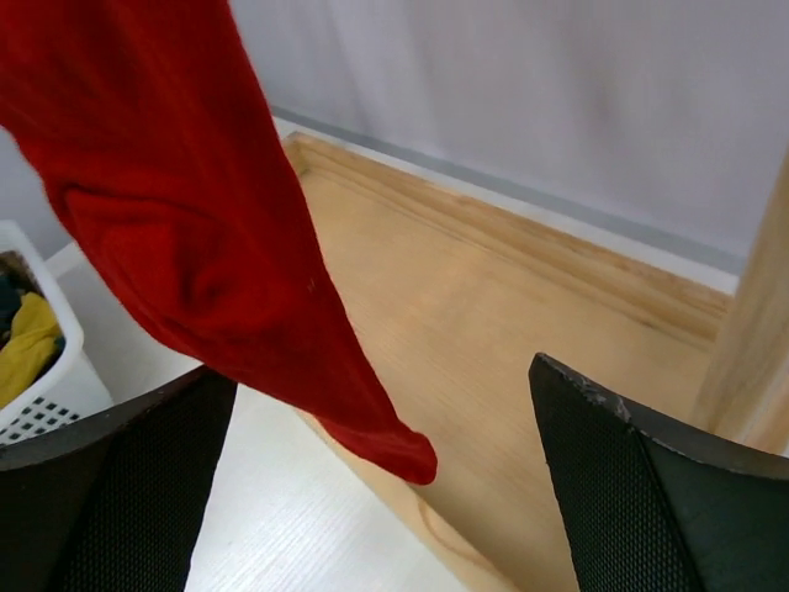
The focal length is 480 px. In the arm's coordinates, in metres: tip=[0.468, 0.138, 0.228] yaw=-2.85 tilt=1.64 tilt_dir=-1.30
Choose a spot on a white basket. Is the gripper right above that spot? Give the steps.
White basket: pixel (69, 394)
Going straight down, the gripper lands at: (456, 533)
Gap right in the picture ≈ -0.296 m
Gap up in the picture ≈ 0.124 m
Picture right, in the arm's axes = (cos(yaw), sin(yaw)) = (cos(-2.85), sin(-2.85)) = (-0.958, -0.287)
Picture up, in the arm's axes = (-sin(yaw), cos(yaw)) = (0.287, -0.958)
Move = gap right × picture right + gap up × picture up = -0.296 × (-0.958, -0.287) + 0.124 × (0.287, -0.958) = (0.319, -0.034) m
Target = tip + move = (0.468, 0.138) + (0.319, -0.034) = (0.787, 0.104) m
Length of the move = √(0.319² + (-0.034)²) = 0.321 m
Lined up (within 0.02 m)? 0.321 ≥ 0.02, so no
